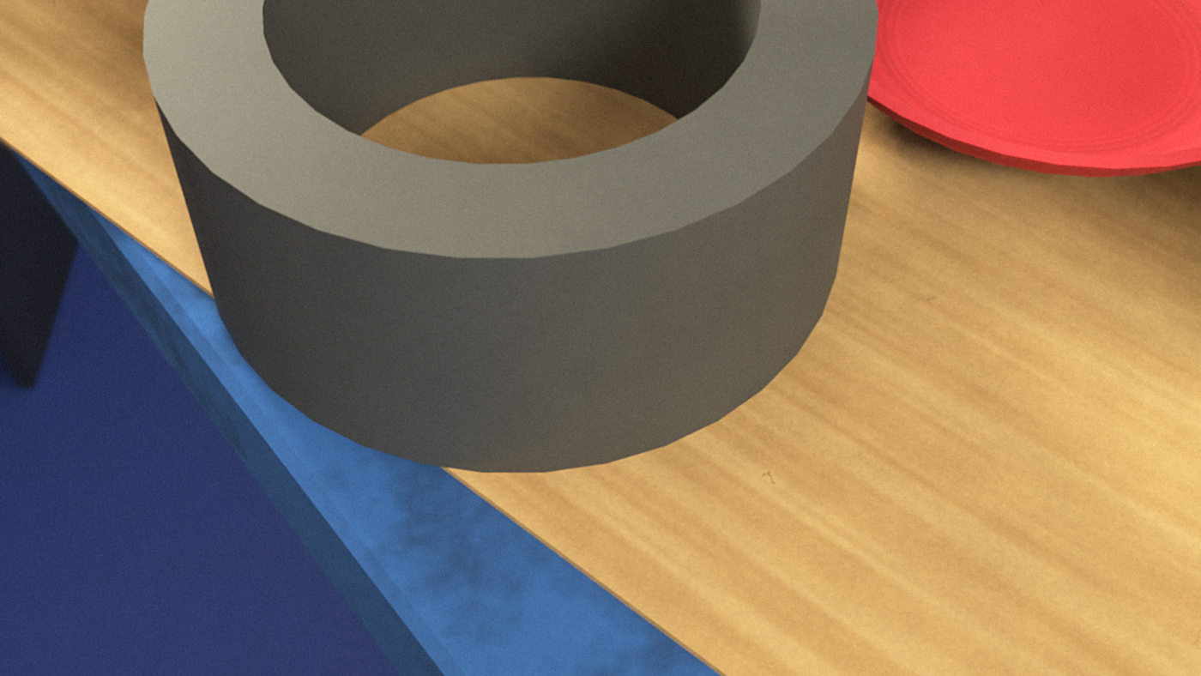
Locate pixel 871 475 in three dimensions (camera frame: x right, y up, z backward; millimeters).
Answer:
(41, -21, -229)

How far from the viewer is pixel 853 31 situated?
22.3 cm

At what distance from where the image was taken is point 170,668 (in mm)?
1170

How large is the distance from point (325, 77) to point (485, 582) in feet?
0.318

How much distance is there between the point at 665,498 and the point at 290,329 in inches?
2.42

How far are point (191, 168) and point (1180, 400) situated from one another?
0.513 feet

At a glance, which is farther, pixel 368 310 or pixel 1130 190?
pixel 1130 190

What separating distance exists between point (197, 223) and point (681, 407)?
0.079 m

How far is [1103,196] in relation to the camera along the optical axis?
269 mm

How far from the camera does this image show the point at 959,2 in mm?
299

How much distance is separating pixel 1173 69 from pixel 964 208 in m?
0.056

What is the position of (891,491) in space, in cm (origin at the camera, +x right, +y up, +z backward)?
(4.4, -2.3, -22.7)

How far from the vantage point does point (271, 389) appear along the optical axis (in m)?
0.240

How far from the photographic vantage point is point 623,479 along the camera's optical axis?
0.229m

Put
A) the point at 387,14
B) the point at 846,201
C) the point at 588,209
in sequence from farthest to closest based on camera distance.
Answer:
1. the point at 387,14
2. the point at 846,201
3. the point at 588,209

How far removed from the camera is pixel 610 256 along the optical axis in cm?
19.6

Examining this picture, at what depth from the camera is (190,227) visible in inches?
10.40

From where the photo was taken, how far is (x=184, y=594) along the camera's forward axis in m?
1.213

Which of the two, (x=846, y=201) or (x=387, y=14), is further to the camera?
(x=387, y=14)

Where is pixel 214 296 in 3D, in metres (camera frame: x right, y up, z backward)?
(-0.064, 0.007, -0.246)

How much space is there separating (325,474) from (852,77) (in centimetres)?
10.0

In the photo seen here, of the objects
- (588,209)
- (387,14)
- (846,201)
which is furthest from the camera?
(387,14)

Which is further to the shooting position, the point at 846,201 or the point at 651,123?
the point at 651,123
